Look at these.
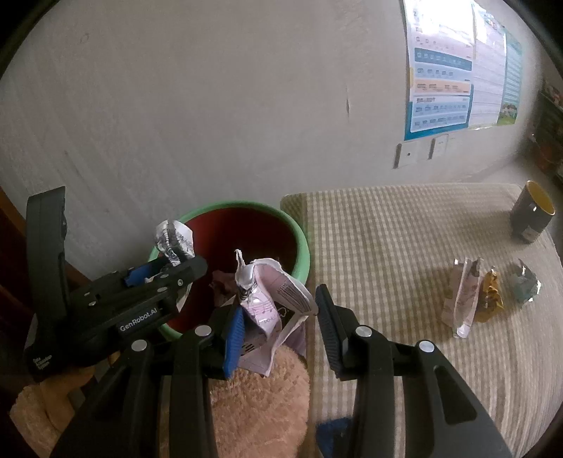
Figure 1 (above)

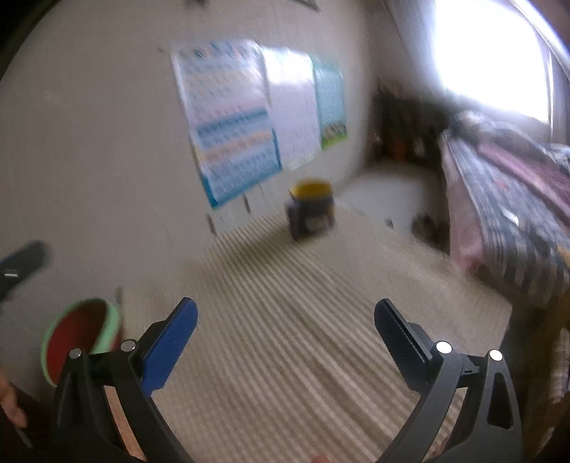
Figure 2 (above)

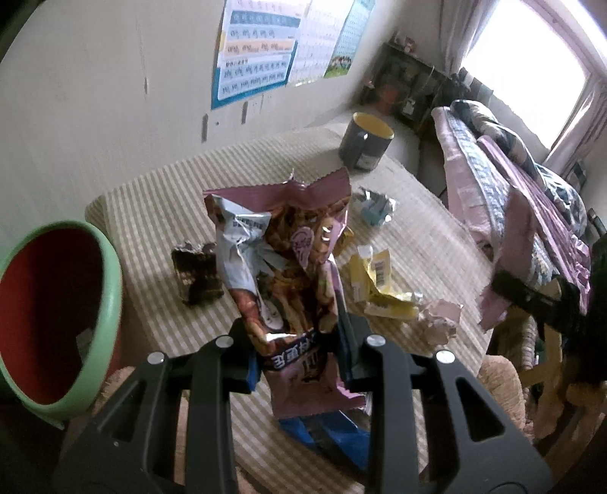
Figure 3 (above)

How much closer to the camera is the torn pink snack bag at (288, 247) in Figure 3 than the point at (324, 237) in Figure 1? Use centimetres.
19.7
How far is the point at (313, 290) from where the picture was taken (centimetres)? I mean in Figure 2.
31.5
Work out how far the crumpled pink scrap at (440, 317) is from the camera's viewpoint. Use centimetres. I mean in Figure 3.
23.2
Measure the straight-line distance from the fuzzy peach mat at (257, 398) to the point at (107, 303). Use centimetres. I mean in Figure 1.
15.0
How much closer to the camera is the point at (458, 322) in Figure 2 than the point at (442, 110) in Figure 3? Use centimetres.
117.7
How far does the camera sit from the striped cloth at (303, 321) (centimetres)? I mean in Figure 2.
27.5
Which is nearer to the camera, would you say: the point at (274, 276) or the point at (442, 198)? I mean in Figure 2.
point at (274, 276)
